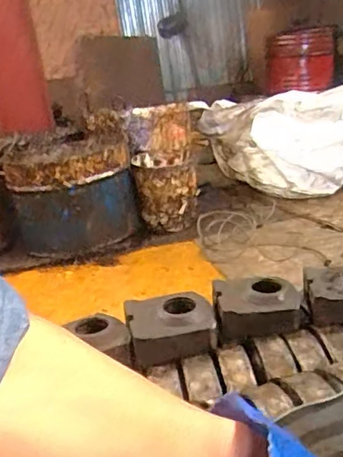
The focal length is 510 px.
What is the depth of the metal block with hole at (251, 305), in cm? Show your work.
Endpoints: (214, 309), (301, 309)
Actual span ≈ 19.3 cm
Apparent span = 301 - 214 = 87 px
Distance from the camera = focal length · actual span / apparent span = 510 · 19.3 / 87 = 113.1 cm
